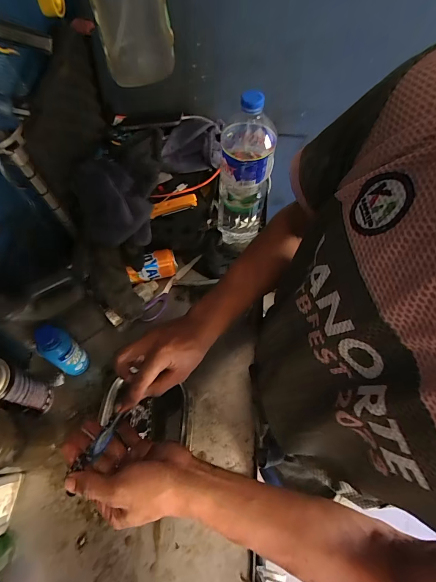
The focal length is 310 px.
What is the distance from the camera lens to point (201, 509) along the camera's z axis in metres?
0.309

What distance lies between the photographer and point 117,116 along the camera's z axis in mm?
781

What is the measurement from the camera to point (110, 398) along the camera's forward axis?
1.742ft

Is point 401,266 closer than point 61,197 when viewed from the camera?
Yes

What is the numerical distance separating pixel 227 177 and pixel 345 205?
0.990 ft

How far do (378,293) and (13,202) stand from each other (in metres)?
0.563

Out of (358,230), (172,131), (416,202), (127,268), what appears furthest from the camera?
(172,131)

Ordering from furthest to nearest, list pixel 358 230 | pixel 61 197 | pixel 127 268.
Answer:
pixel 127 268 → pixel 61 197 → pixel 358 230

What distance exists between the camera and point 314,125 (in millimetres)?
804

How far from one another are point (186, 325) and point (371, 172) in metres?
0.282

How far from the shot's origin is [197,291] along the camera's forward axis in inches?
24.75

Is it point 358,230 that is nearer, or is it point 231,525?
point 358,230

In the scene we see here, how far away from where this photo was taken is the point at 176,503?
304mm

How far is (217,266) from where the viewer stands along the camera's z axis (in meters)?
0.646

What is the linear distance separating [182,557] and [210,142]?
2.482 ft

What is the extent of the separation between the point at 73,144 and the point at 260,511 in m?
0.697

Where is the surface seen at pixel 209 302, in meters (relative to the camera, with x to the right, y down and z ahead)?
(-0.014, 0.014, 0.448)

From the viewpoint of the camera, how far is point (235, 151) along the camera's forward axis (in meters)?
0.545

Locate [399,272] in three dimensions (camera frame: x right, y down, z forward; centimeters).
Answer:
(12.2, -1.3, 22.2)

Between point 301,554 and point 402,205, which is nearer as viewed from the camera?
point 402,205

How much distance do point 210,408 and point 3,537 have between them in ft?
1.158

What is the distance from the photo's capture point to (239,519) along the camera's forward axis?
317 mm

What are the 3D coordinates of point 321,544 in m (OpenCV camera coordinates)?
(0.099, 0.246, 0.317)
